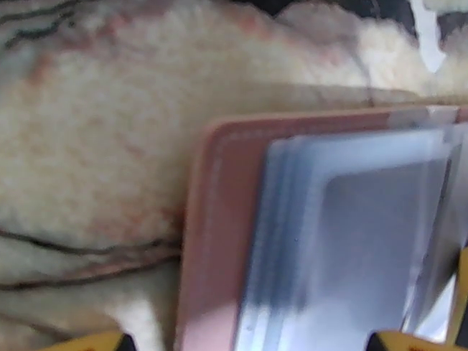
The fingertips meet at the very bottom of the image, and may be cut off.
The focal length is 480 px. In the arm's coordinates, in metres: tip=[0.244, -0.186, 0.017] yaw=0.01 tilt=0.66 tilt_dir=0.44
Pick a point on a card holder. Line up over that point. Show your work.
Card holder: pixel (207, 209)
Where the gripper would land: (212, 324)
Error right in the picture ≈ -0.001 m
Error up in the picture ≈ 0.028 m
Picture right, in the arm's axes = (cos(yaw), sin(yaw)) = (cos(0.01), sin(0.01)) = (1.000, 0.010)
Picture up, in the arm's axes = (-sin(yaw), cos(yaw)) = (-0.010, 1.000)
Move = error right * picture right + error up * picture up = -0.001 * (1.000, 0.010) + 0.028 * (-0.010, 1.000) = (-0.001, 0.028) m
New position = tip + move = (0.244, -0.186) + (-0.001, 0.028) = (0.243, -0.158) m
Distance to move = sqrt((-0.001)^2 + 0.028^2) = 0.028 m
Lined up before moving (within 0.02 m)? 0.028 >= 0.02, so no
